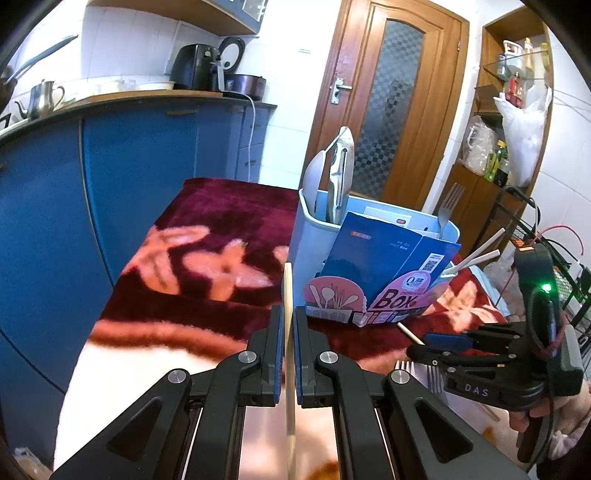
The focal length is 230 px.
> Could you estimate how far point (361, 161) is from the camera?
1331 mm
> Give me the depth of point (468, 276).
342 mm
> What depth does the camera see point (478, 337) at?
156 mm
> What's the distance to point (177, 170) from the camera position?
690 mm
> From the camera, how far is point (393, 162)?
1276 mm
